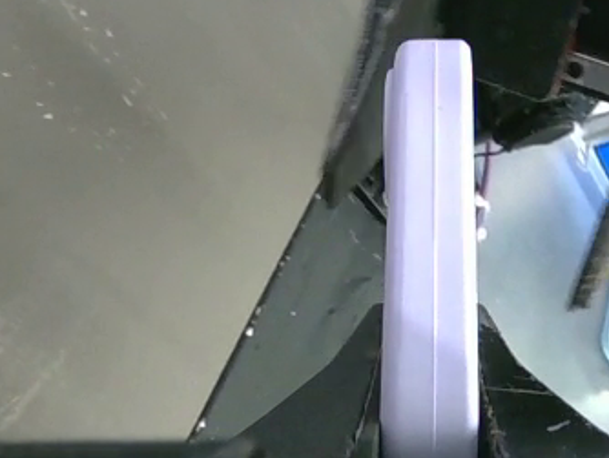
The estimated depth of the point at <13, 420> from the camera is 27.9 cm.
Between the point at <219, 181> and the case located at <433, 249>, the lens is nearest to the case located at <433, 249>.
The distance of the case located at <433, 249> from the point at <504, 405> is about 2.2 cm.
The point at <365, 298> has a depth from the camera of 44.2 cm.
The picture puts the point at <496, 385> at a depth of 9.4 cm.
